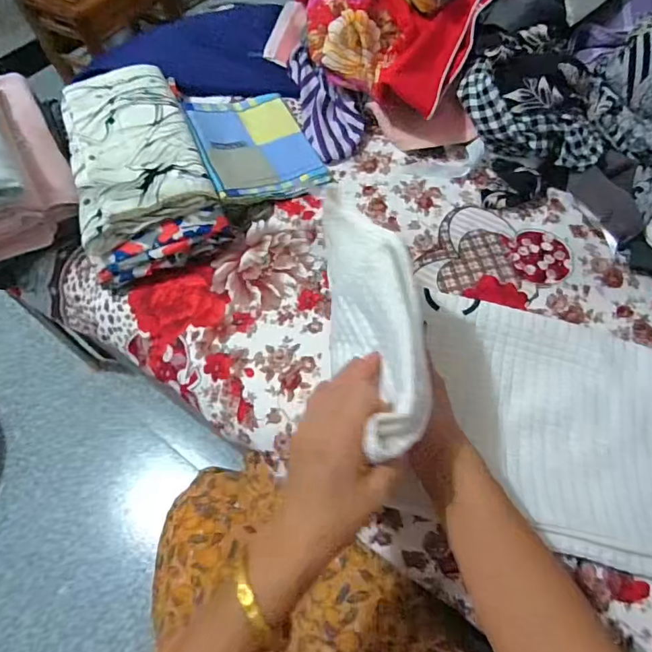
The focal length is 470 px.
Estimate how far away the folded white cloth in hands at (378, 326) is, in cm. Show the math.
Edges: (336, 188), (373, 463)
Actual size: about 24.1 cm
Size in pixels = sqrt((373 - 336)^2 + (463 - 188)^2) = 277 px
Depth = focal length * actual size / size in pixels = 470 * 24.1 / 277 = 40.9 cm
